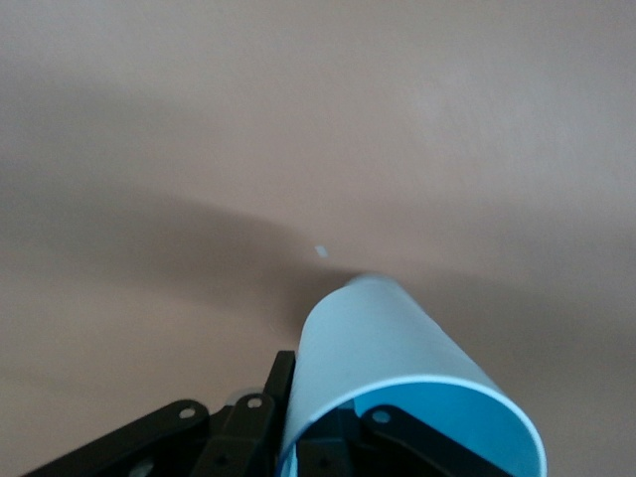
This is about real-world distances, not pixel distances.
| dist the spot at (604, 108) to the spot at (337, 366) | 11.6 inches |
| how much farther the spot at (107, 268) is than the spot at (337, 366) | 7.5 inches |
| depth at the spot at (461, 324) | 13.1 inches |
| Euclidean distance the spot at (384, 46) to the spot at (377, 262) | 6.2 inches |
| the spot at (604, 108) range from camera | 11.0 inches |
